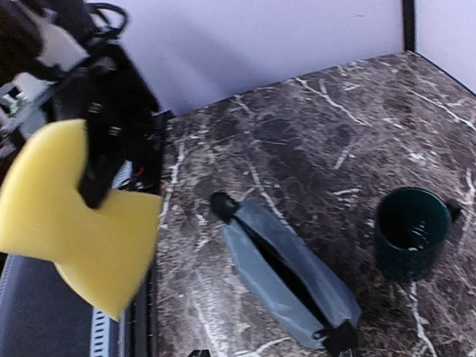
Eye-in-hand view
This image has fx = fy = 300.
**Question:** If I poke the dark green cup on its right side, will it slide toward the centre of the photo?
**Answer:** yes

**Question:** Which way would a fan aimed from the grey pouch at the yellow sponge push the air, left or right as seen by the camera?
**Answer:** left

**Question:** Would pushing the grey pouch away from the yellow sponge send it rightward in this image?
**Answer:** yes

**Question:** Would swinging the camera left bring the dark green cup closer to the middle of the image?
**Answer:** no

